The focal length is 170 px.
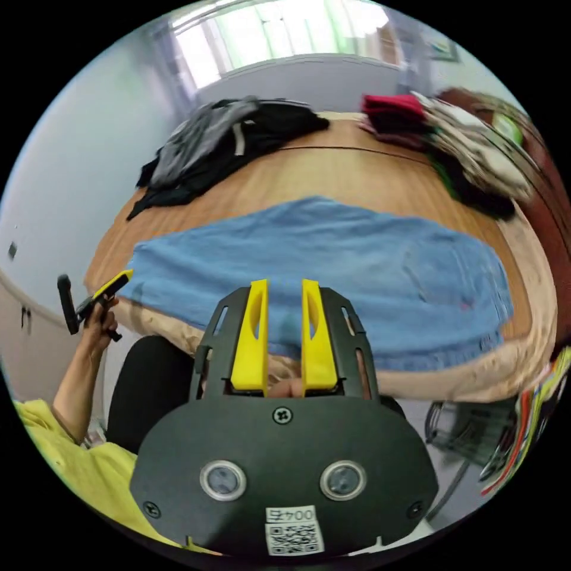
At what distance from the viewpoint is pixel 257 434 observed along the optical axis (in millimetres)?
39
